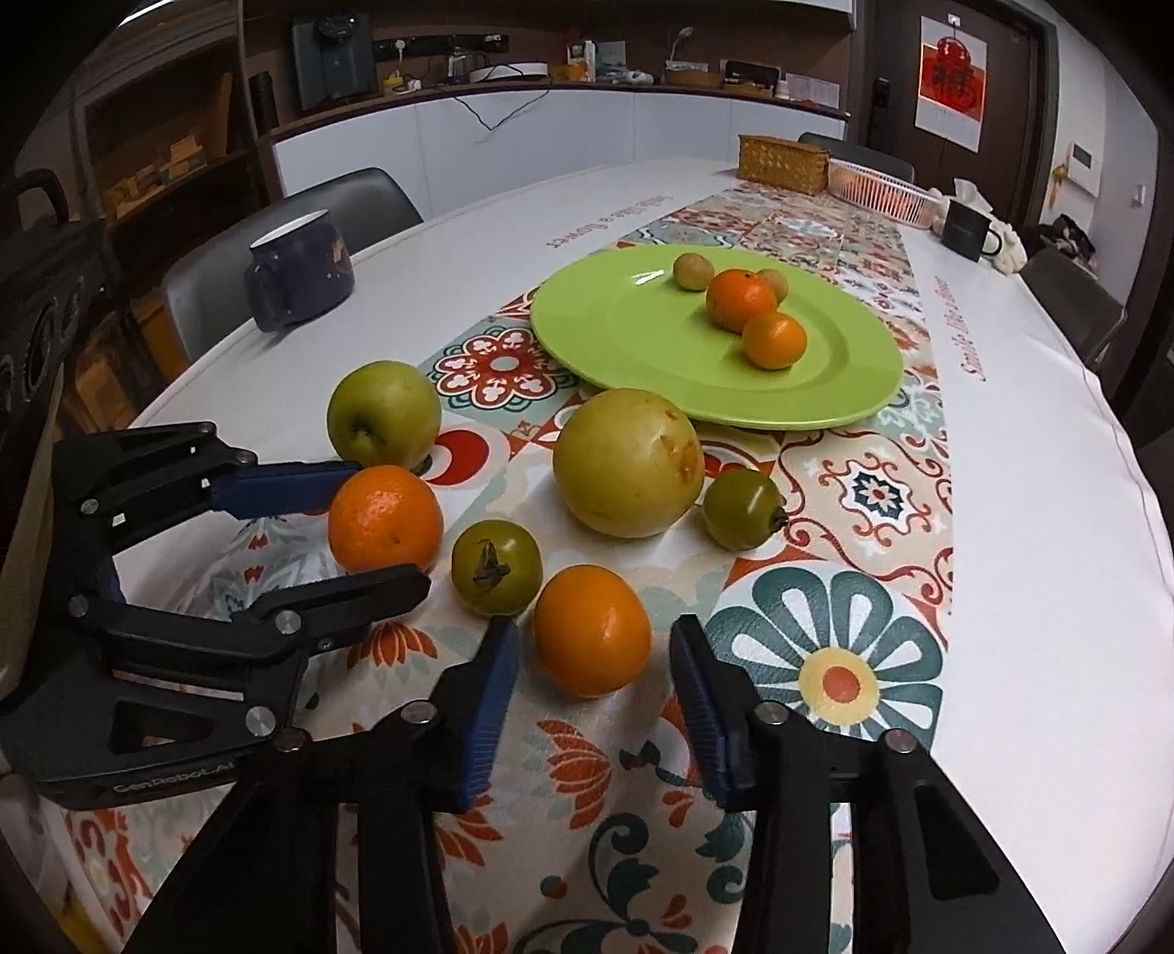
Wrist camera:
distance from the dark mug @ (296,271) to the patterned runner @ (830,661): 42.1 centimeters
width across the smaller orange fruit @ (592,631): 3.0 centimeters
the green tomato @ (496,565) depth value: 12.6 centimeters
